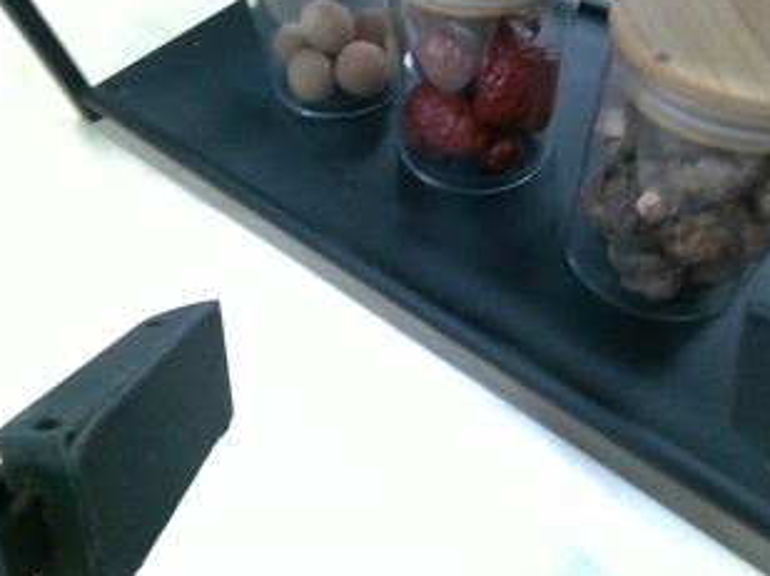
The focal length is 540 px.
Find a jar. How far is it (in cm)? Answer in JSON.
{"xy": [479, 36], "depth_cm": 16.7}
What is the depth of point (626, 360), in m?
0.17
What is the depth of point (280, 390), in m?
0.18
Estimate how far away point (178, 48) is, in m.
0.28
